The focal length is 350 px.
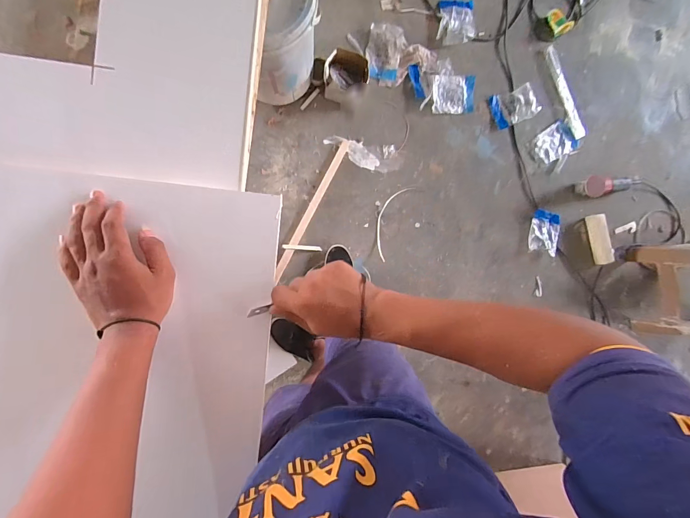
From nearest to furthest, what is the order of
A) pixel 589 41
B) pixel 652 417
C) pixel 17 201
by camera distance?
pixel 652 417, pixel 17 201, pixel 589 41

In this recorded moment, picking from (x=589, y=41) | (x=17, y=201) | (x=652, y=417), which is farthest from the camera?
(x=589, y=41)

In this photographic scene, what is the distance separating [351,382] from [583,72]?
1663 millimetres

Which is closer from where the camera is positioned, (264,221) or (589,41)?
(264,221)

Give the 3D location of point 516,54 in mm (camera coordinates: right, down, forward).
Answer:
(704, -840, 1423)

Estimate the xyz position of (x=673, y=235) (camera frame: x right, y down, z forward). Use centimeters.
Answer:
(137.5, -10.0, 145.2)

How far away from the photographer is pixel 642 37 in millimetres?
1535

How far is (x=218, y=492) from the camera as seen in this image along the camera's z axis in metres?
0.404

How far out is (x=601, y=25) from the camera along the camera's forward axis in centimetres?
146.8

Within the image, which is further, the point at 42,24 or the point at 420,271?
the point at 420,271

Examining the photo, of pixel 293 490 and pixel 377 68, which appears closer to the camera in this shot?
pixel 293 490

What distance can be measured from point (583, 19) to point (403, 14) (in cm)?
80.5

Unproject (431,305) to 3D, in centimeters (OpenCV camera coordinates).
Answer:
(9.2, 4.9, 36.8)

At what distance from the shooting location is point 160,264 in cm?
37.7

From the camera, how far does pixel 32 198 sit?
38.0 centimetres

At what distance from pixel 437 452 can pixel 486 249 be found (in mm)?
1139

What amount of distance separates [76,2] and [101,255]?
352 mm

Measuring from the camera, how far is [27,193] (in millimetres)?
380

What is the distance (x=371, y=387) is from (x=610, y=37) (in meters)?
1.848

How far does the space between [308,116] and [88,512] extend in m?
1.267

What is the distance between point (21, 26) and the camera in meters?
0.435

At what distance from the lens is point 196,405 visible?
404 millimetres

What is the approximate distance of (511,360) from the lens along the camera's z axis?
0.327 metres
